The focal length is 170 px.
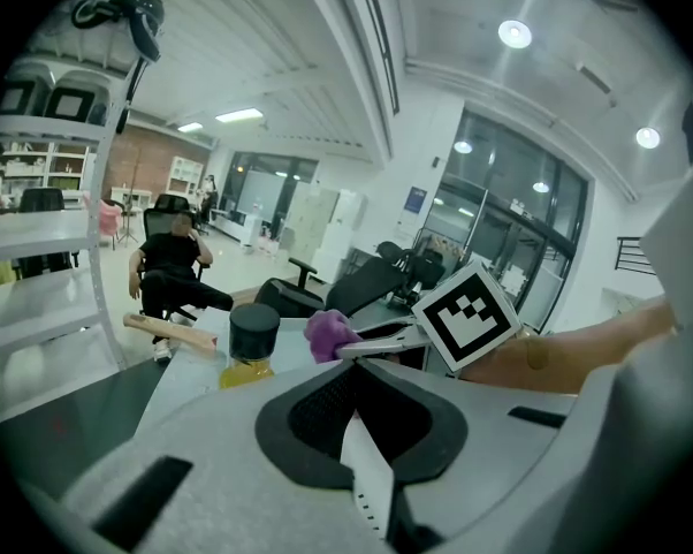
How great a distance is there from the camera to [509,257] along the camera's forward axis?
262.1cm

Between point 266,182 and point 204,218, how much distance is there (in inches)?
71.37

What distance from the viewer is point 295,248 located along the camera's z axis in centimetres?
319.1

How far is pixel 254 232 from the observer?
3832 millimetres

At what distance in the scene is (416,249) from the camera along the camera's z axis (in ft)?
9.723

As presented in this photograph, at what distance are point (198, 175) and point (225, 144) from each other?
3.870ft

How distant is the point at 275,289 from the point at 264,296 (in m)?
0.122

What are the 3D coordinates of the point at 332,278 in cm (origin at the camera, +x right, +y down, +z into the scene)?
(-24.5, 2.1, 296.8)

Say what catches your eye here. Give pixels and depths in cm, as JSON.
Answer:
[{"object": "cloth", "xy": [328, 332], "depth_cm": 21.3}]

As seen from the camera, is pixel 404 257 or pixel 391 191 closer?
pixel 404 257

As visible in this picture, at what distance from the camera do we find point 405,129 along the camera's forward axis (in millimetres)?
2639

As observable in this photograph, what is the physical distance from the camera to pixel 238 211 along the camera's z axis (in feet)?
13.868

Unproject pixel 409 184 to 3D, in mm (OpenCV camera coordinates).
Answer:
(1125, -1661, 2811)

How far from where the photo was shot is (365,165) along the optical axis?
9.766 feet

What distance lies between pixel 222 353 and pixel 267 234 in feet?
14.779

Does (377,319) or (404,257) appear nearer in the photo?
(404,257)

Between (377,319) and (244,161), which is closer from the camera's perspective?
(377,319)

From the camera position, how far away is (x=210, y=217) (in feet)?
13.216
